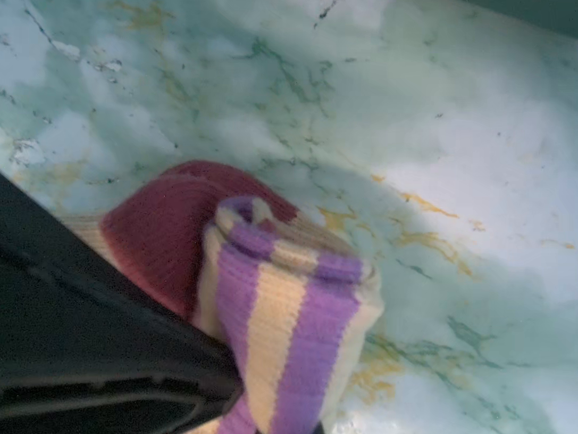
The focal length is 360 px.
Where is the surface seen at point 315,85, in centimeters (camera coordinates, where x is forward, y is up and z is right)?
(11.6, 3.9, 0.8)

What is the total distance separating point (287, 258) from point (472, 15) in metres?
0.093

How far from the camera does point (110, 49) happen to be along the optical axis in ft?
0.395

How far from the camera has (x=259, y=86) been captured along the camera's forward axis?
117 mm

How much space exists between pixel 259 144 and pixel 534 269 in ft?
0.308

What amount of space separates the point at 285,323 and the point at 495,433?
9.0 centimetres

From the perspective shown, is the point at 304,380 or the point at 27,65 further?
the point at 27,65

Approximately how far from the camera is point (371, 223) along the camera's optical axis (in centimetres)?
11.6

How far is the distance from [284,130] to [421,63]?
0.151 feet

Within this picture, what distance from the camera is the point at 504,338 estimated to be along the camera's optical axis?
0.373 feet

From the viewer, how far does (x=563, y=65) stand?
0.111m

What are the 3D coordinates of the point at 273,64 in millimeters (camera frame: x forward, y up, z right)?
(117, 45, -5)

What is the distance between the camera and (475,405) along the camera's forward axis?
0.115 metres

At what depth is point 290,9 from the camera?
0.116 meters

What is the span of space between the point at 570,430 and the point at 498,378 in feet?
0.089

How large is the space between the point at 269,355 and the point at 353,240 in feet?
0.168

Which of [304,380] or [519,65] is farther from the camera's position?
[519,65]

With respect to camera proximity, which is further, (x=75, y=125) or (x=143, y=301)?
(x=75, y=125)

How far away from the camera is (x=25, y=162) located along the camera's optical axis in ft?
0.405

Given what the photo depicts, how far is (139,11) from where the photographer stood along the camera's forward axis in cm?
11.9

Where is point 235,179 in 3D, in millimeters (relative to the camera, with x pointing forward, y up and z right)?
(113, 11, -17)
